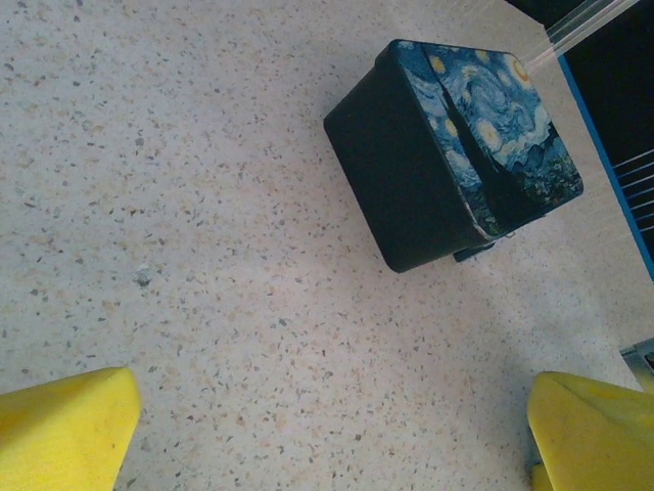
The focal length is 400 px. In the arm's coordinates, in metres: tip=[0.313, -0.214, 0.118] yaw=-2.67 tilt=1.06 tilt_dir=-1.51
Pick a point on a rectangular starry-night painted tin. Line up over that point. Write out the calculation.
Rectangular starry-night painted tin: pixel (451, 148)
Spot straight below the gripper: (193, 410)
Error right in the image ≈ 0.098 m
Error up in the image ≈ 0.135 m
Image right, in the arm's axes = (cos(yaw), sin(yaw)) = (cos(-2.67), sin(-2.67)) = (-0.891, -0.454)
Image up, in the arm's axes = (-sin(yaw), cos(yaw)) = (0.454, -0.891)
Move = error right · image right + error up · image up = 0.098 · (-0.891, -0.454) + 0.135 · (0.454, -0.891) = (-0.026, -0.165) m
Target = tip + move = (0.313, -0.214) + (-0.026, -0.165) = (0.287, -0.379) m
Distance to move = √((-0.026)² + (-0.165)²) = 0.167 m
Lined up before the move (within 0.02 m)? 0.167 ≥ 0.02, so no
